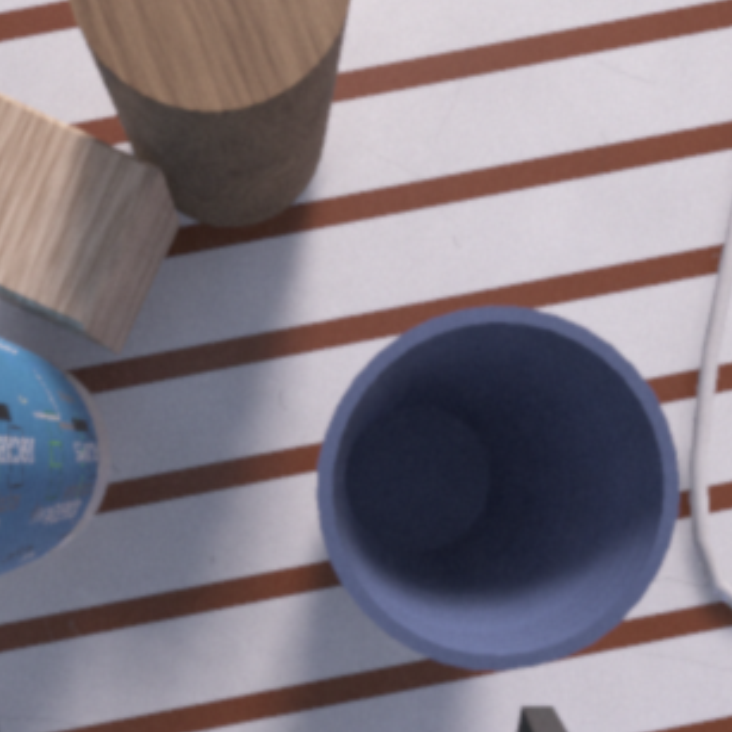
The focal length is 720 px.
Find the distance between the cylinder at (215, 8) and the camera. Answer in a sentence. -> Looking through the camera, the cylinder at (215, 8) is about 150 millimeters away.
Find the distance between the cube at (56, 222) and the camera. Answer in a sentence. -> Looking through the camera, the cube at (56, 222) is about 168 millimeters away.
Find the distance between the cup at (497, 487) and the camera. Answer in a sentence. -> Looking through the camera, the cup at (497, 487) is about 208 millimeters away.
